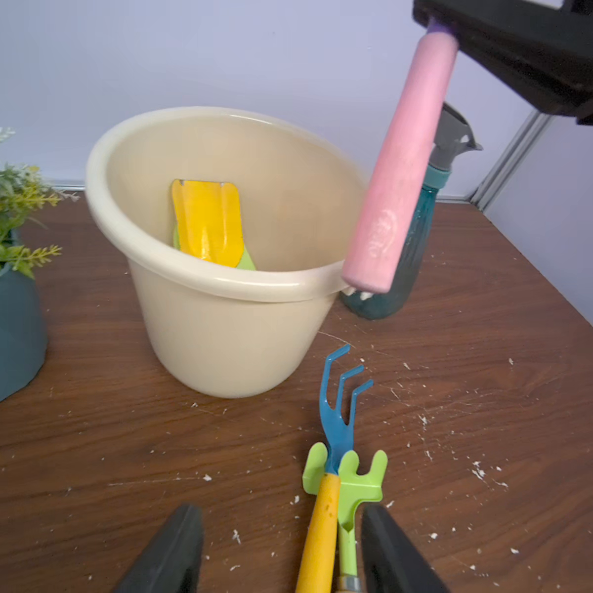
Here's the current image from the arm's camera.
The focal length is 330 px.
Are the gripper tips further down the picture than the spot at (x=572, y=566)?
No.
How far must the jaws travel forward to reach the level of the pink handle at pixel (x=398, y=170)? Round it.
10 cm.
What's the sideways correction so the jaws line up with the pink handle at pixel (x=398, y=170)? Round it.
5 cm right.
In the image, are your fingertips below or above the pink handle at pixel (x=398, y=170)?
Below.
